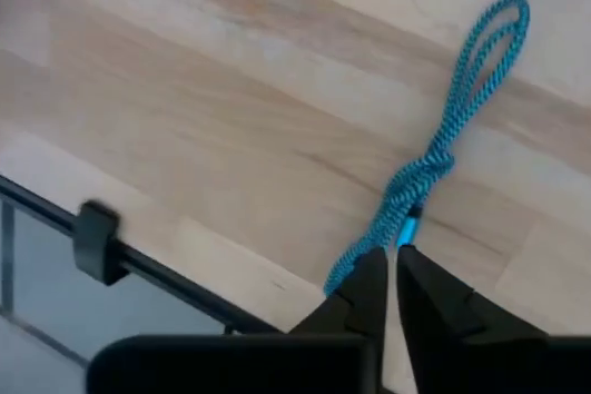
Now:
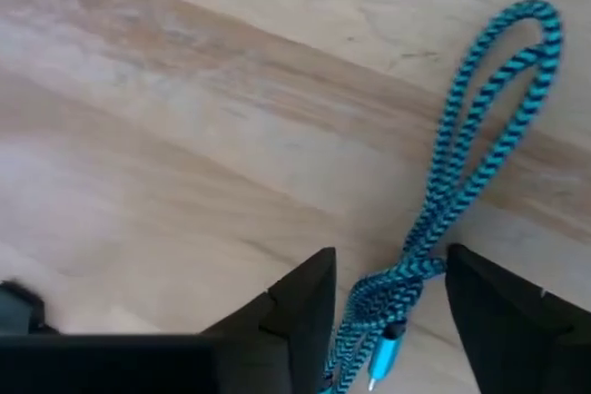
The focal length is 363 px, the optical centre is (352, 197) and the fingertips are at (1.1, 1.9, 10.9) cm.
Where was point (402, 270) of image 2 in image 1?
[427, 159]
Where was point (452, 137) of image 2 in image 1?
[464, 73]
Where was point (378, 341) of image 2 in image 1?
[405, 218]
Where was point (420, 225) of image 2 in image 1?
[440, 132]
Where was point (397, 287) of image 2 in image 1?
[423, 172]
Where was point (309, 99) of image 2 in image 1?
[368, 52]
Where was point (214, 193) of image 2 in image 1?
[286, 118]
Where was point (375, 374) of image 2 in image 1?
[401, 241]
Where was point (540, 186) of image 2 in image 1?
[515, 113]
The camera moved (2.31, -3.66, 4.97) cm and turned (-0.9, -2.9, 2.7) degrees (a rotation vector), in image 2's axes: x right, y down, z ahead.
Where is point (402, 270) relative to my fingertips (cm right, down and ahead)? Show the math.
Same point in image 1: (427, 159)
Lens distortion: small
Corrected for the turn = (427, 159) rotated by (0.9, 2.9, -2.7) degrees = (444, 149)
Shift in y = 149 − 270 = -121 px
Pixels from centre = 149 − 197 = -48 px
Depth = (focal length × move down − pixels from centre × move ahead) ÷ shift = (363 × (-3.66) − (-48) × 4.97) ÷ (-121) = (-1328.58 − (-238.56)) ÷ (-121) = -1090.02 ÷ (-121) = 9.0 cm
Right of the camera = (x − centre x) × depth ÷ focal length = (402 − 352) × 9.0 ÷ 363 = 1.2 cm
Down from the camera = (y − centre y) × depth ÷ focal length = (270 − 197) × 9.0 ÷ 363 = 1.8 cm
From the fingertips = (right, down, depth) − fingertips = (1.2, 1.8, 9.0) − (1.1, 1.9, 10.9) = (0.1, -0.1, -1.9) cm
Between the fingers? yes
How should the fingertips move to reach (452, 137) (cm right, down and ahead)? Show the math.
Same point in image 1: (464, 73)
Lens distortion: small
Corrected for the turn = (464, 73) rotated by (0.9, 2.9, -2.7) degrees = (479, 59)
Shift in y = 59 − 137 = -78 px
Pixels from centre = 59 − 197 = -138 px
Depth = (focal length × move down − pixels from centre × move ahead) ÷ shift = (363 × (-3.66) − (-138) × 4.97) ÷ (-78) = (-1328.58 − (-685.86)) ÷ (-78) = -642.72 ÷ (-78) = 8.2 cm
Right of the camera = (x − centre x) × depth ÷ focal length = (452 − 352) × 8.2 ÷ 363 = 2.3 cm
Down from the camera = (y − centre y) × depth ÷ focal length = (137 − 197) × 8.2 ÷ 363 = -1.4 cm
From the fingertips = (right, down, depth) − fingertips = (2.3, -1.4, 8.2) − (1.1, 1.9, 10.9) = (1.2, -3.3, -2.7) cm
Between the fingers? no
